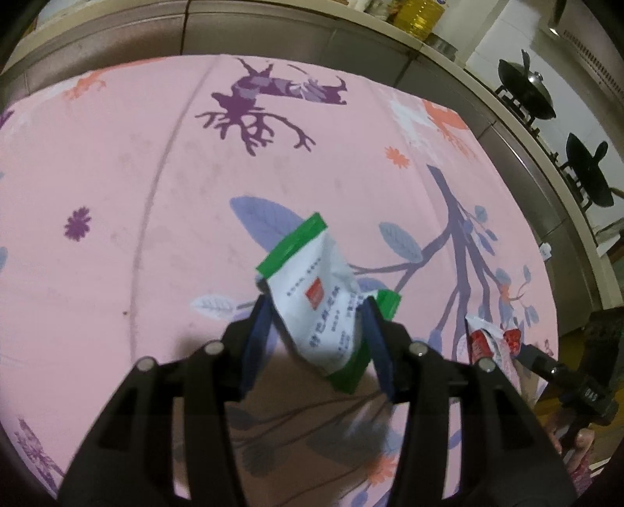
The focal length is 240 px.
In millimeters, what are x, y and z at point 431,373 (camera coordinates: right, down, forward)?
(37, 40, 62)

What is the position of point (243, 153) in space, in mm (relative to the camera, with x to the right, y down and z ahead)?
(-56, -72, 170)

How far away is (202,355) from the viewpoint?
0.070 metres

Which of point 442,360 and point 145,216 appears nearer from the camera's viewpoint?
point 442,360

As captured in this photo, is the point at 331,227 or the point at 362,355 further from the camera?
the point at 331,227

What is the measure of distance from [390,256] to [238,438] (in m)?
0.158

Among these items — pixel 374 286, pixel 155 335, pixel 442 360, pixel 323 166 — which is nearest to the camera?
pixel 442 360

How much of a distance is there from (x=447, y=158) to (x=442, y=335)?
25.9 cm

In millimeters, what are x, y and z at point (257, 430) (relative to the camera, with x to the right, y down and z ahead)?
(-31, 97, 97)

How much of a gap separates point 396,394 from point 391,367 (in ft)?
0.035

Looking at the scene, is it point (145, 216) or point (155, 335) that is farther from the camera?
point (145, 216)

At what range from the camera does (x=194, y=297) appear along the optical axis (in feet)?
0.382

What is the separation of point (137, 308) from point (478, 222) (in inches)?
13.48

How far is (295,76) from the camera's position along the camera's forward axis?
0.888ft

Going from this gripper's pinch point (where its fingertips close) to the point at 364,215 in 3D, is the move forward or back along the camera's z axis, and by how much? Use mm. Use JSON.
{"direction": "forward", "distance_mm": 53}

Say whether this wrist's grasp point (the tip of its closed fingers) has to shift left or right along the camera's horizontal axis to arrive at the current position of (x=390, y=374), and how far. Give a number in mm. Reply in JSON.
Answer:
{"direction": "right", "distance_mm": 26}

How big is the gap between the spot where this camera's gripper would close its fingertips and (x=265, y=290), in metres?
0.030

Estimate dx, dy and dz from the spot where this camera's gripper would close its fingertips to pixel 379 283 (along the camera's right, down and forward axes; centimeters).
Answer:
(4.4, -0.9, 3.0)

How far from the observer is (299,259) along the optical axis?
4.69 inches

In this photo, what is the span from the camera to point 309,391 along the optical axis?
0.380 feet

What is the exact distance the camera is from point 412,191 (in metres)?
0.221

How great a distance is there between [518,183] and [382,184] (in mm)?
654

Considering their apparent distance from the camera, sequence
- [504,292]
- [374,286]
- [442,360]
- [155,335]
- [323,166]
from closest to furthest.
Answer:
1. [442,360]
2. [155,335]
3. [374,286]
4. [323,166]
5. [504,292]

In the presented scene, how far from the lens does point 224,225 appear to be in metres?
0.140

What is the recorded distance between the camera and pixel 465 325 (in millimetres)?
174

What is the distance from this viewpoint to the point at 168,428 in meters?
0.048

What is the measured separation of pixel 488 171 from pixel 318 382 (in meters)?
0.455
